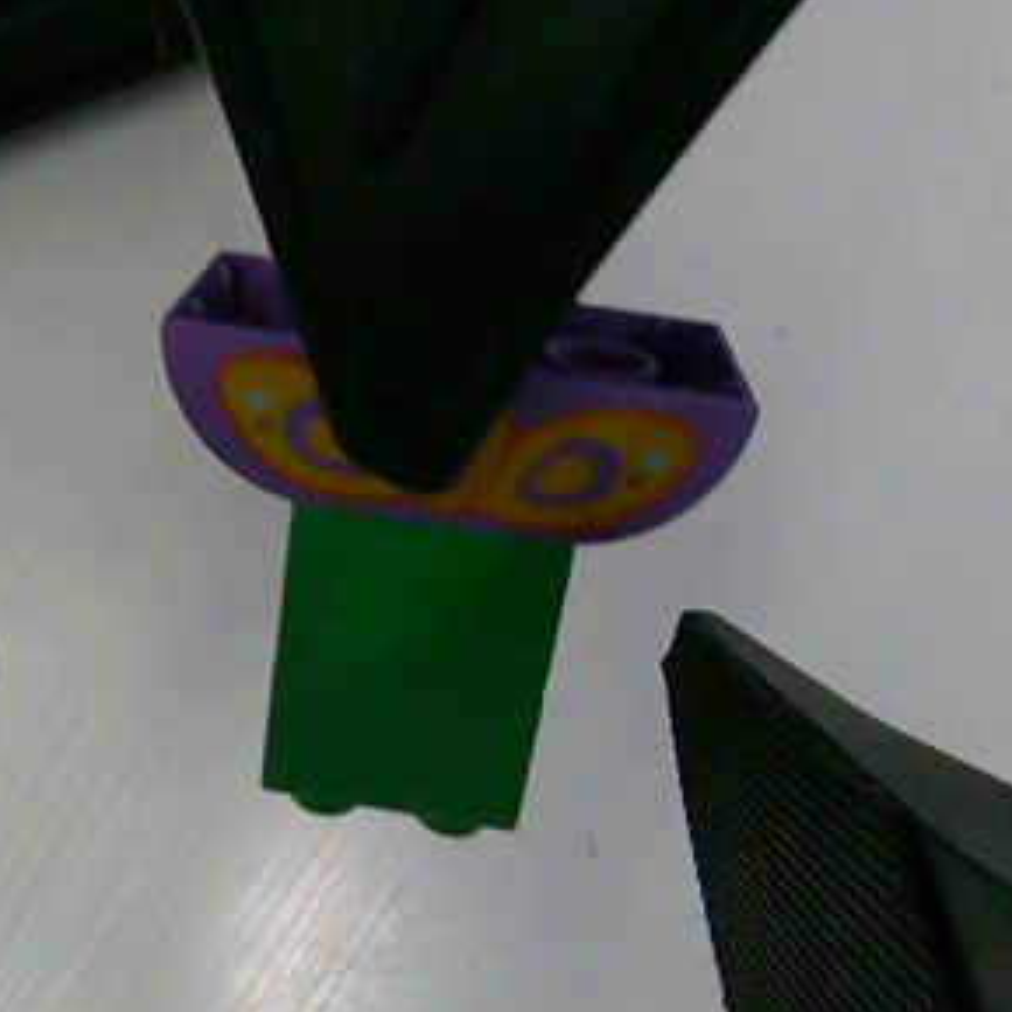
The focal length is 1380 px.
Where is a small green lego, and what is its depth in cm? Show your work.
Position in the image: (418, 625)
Opposite edges: (277, 650), (539, 694)
Size in the image = sqrt((539 - 277)**2 + (694 - 650)**2) = 266 px
True size ~ 3.1 cm
Distance = focal length * true size / size in the image = 1380 * 3.1 / 266 = 16.1 cm
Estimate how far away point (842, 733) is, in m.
0.109
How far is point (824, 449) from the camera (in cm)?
37.2
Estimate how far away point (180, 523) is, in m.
0.341
